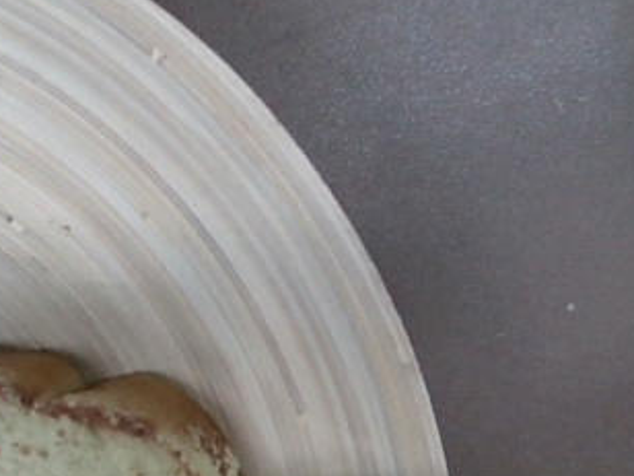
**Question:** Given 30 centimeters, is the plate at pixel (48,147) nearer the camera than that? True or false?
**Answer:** True.

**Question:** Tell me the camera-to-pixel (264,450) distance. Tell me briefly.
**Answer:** Pixel (264,450) appears at a camera distance of 15.5 centimeters.

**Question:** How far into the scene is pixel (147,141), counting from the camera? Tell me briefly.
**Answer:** Pixel (147,141) appears at a camera distance of 14.5 centimeters.

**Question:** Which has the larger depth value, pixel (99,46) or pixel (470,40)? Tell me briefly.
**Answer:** Of the two, pixel (99,46) and pixel (470,40), the farther is pixel (470,40).

